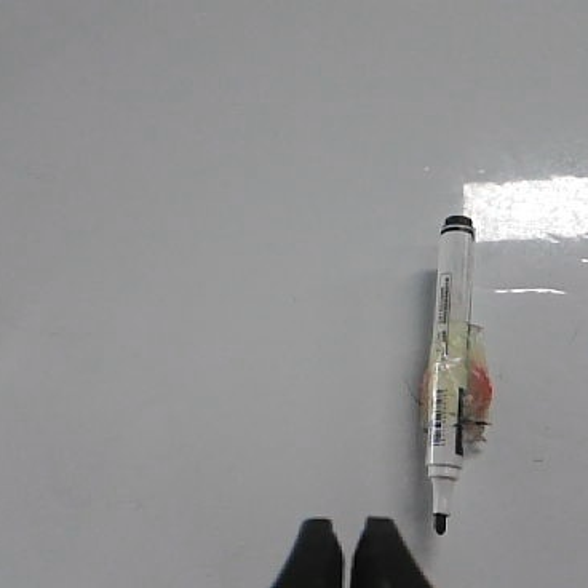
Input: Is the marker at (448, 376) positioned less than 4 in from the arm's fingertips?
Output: No.
